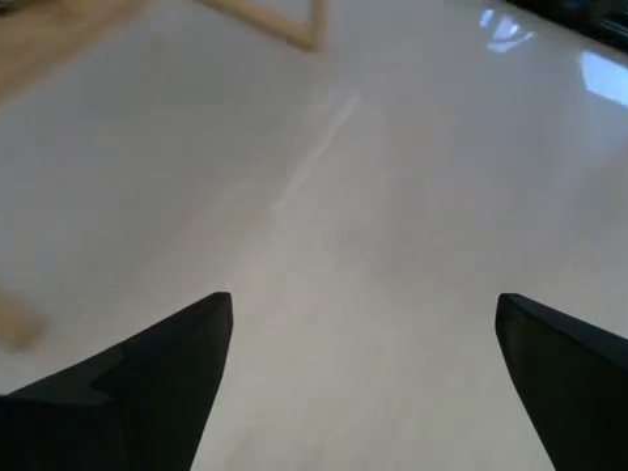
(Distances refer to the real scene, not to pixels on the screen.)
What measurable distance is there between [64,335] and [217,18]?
0.351 metres

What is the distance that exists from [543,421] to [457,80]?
0.433 meters

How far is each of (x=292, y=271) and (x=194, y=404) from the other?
0.760 ft

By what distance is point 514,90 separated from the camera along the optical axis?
45.7 cm

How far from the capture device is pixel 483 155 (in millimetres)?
403

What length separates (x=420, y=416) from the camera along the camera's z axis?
276 millimetres

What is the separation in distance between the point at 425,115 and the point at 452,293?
189mm

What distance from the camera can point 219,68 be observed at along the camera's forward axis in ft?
1.357

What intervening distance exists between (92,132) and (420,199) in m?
0.285

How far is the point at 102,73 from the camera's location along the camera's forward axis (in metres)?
0.390

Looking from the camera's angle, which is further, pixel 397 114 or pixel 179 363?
pixel 397 114

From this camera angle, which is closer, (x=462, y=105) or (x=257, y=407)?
(x=257, y=407)

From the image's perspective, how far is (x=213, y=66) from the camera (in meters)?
0.415

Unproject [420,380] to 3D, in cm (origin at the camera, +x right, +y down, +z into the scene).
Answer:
(7.3, 9.9, 28.8)

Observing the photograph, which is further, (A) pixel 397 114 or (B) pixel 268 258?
(A) pixel 397 114

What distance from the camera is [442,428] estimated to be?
0.274m

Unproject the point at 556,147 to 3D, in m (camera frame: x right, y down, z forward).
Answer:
(0.242, -0.088, 0.422)

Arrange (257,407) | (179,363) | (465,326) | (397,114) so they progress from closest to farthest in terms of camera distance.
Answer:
(179,363) < (257,407) < (465,326) < (397,114)

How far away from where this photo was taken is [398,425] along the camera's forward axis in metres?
0.272

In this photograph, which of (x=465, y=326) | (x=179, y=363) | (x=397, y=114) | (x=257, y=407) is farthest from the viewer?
(x=397, y=114)

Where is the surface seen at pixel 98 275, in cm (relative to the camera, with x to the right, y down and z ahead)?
(-15.1, 2.8, 29.4)

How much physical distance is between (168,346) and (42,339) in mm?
248

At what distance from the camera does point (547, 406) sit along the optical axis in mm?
84
